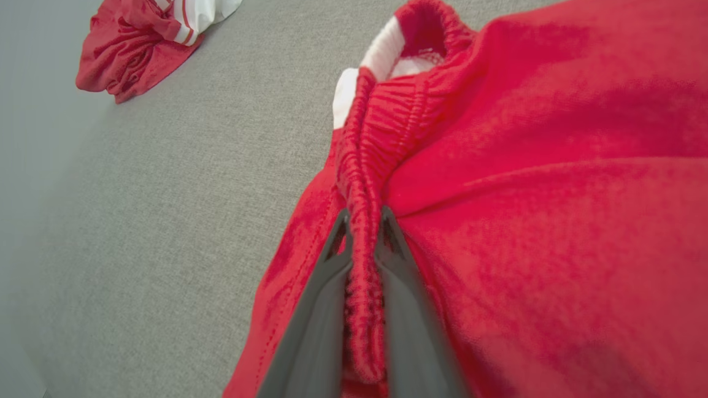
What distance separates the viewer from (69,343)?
0.214m

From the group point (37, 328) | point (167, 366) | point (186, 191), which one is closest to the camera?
point (167, 366)

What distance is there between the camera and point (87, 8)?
623mm

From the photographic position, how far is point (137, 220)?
0.221 m

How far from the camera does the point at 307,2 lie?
0.257m

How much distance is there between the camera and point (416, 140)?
118 mm

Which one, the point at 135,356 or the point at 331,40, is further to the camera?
the point at 331,40

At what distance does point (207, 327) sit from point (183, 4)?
323mm

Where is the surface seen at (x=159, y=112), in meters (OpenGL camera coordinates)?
(-0.185, 0.082, -0.282)

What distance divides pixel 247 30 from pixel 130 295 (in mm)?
245

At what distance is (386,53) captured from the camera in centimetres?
12.4

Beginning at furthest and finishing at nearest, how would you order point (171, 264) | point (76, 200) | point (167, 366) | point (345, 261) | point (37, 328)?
point (76, 200) → point (37, 328) → point (171, 264) → point (167, 366) → point (345, 261)

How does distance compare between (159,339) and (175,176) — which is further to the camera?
(175,176)

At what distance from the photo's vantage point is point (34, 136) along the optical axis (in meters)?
0.574

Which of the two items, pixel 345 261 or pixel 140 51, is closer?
pixel 345 261

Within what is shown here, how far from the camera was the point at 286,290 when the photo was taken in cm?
11.5

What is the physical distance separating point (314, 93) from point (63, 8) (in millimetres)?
784

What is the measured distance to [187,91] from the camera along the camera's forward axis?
0.895ft

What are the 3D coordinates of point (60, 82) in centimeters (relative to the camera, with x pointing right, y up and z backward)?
(-62.0, 24.6, -60.2)

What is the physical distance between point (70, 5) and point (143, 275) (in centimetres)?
77.1

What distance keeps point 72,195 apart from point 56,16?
574 millimetres

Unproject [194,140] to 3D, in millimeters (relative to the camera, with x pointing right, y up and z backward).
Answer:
(-122, 45, -229)

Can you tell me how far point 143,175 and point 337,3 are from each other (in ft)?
0.689
